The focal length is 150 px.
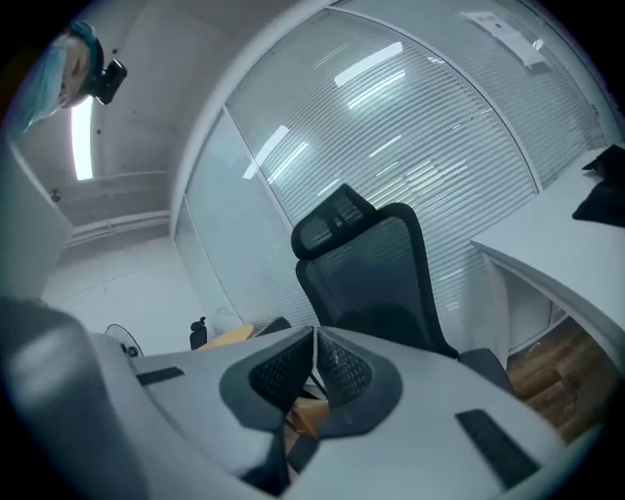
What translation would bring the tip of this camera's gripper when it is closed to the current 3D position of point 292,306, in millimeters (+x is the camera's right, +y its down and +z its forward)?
(-129, 293, 802)

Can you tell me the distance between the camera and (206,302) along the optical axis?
5.562 ft

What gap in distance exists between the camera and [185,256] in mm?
1734

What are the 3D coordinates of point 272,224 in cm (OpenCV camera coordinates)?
(-23.3, -16.0, 81.7)

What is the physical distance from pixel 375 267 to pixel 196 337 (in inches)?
90.21

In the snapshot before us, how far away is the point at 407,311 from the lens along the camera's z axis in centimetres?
38.7

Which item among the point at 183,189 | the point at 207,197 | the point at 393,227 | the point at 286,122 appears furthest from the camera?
the point at 183,189

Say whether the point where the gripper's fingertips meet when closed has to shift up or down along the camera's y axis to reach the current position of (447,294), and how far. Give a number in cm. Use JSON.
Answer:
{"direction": "down", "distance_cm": 12.4}

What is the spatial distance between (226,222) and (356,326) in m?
1.11

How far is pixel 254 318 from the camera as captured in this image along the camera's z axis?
116.6cm

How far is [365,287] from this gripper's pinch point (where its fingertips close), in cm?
42.0

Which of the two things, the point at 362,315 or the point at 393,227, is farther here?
the point at 362,315

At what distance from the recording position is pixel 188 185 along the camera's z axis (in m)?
1.26

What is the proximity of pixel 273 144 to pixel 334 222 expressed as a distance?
58.3 centimetres

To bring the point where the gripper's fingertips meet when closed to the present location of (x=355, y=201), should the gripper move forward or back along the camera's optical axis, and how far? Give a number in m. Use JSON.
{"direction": "forward", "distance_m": 0.322}

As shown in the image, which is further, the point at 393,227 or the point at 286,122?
the point at 286,122

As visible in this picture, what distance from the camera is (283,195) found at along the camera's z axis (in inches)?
28.95

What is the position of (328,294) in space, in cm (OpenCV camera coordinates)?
(5.9, 16.9, 57.6)

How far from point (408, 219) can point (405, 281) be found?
183 mm

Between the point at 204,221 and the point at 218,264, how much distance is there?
432mm

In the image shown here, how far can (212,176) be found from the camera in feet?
3.31

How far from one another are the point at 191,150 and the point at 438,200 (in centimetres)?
205.3

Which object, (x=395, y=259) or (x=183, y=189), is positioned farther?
(x=183, y=189)

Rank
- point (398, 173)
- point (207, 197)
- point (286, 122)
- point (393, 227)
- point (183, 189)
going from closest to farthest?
point (393, 227) → point (398, 173) → point (286, 122) → point (207, 197) → point (183, 189)

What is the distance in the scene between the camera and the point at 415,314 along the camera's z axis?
372 millimetres

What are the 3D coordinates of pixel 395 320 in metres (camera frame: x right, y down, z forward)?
(0.262, 0.219, 0.410)

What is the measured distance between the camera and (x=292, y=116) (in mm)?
596
